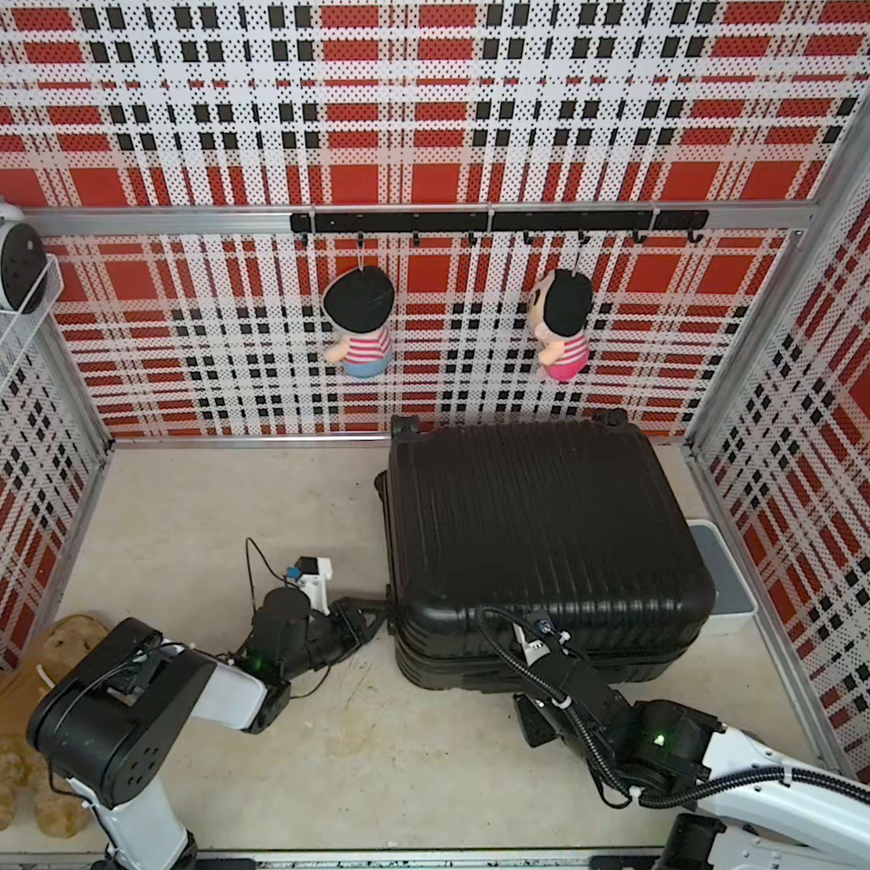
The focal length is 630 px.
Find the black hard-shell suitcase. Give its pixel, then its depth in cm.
(536, 517), 86.3 cm
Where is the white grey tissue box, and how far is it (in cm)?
(735, 604), 94.9 cm
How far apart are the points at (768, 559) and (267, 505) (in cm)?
87.9
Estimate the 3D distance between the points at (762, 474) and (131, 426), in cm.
117.5
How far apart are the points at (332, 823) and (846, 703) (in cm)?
74.8
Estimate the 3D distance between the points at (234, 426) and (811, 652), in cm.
107.6
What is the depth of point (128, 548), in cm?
108.4
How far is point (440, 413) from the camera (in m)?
1.276
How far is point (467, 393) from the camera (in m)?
1.231
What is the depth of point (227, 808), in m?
0.824
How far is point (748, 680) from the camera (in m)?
0.935
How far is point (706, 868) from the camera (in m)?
0.631
